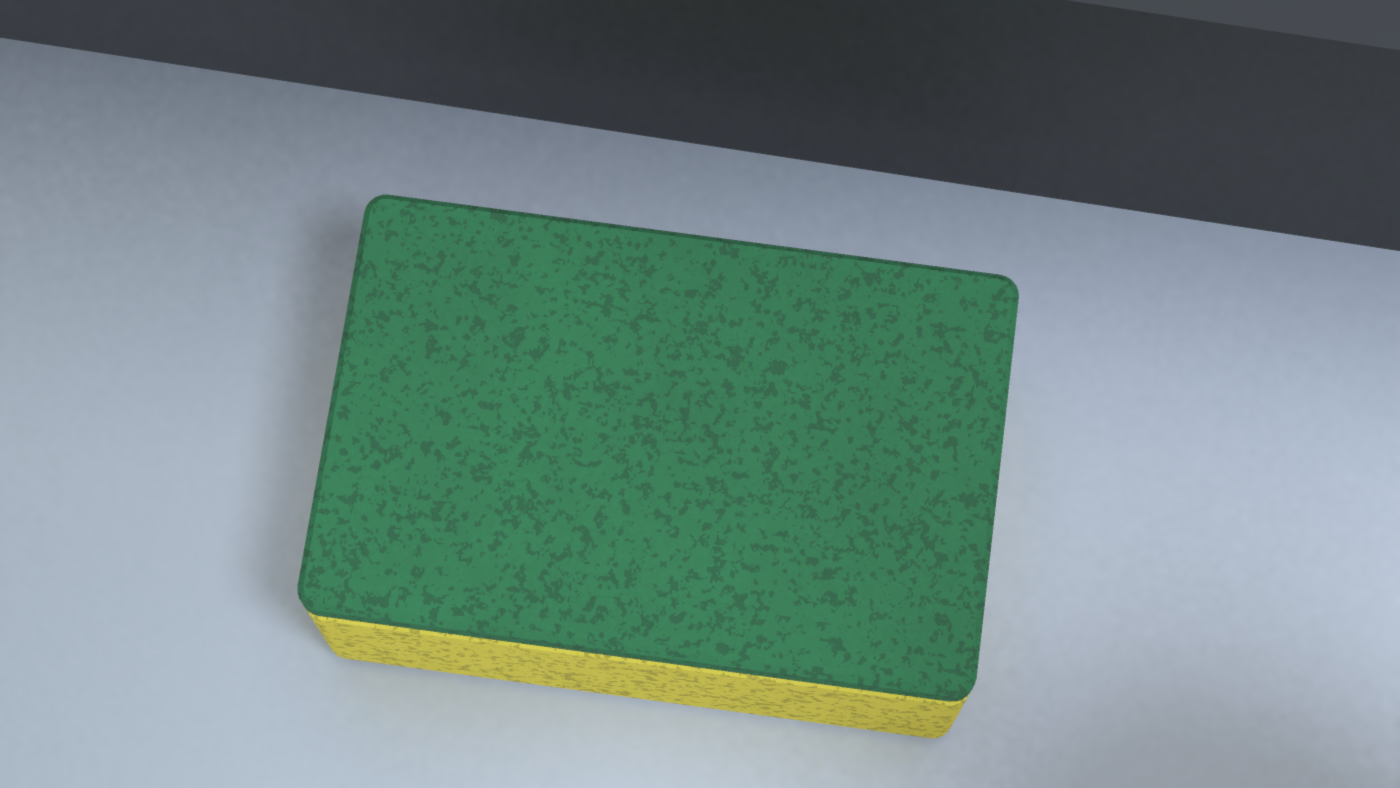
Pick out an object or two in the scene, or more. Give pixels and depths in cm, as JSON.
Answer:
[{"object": "sponge", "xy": [662, 466], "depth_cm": 40.0}]

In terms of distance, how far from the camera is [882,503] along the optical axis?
39.9 centimetres

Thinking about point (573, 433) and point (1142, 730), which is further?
point (1142, 730)

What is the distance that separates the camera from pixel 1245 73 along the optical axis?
1.297 feet

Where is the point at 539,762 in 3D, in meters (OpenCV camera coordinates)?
(-0.024, 0.055, 0.429)

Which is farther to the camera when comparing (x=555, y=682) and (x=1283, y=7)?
(x=555, y=682)

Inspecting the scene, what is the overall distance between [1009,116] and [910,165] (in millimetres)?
29

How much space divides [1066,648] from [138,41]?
0.174m

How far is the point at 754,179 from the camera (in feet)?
1.490

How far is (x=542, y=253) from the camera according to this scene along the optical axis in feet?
1.342

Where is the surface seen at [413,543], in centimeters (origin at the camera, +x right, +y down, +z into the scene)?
(-4.0, 2.1, 39.7)

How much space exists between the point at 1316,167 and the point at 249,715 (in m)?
0.180

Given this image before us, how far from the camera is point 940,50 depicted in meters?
0.405

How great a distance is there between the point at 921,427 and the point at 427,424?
7.0cm

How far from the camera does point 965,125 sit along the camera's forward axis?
430mm

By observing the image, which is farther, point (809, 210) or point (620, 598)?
point (809, 210)

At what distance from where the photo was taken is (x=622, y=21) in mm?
413

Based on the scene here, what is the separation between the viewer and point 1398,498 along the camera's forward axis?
440 mm
